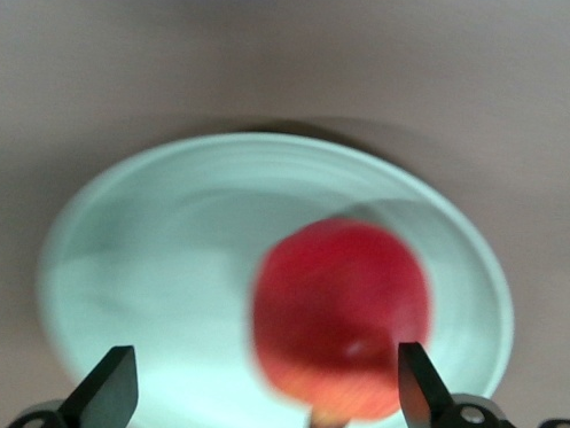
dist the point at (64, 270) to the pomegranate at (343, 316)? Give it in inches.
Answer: The distance is about 6.0 inches.
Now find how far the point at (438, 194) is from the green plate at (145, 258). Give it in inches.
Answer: Looks like 5.8 inches.
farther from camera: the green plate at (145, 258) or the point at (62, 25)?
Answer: The green plate at (145, 258) is farther.
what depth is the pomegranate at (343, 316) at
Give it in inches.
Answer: The pomegranate at (343, 316) sits about 6.0 inches away.
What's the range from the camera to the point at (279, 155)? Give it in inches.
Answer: The depth is 7.5 inches.
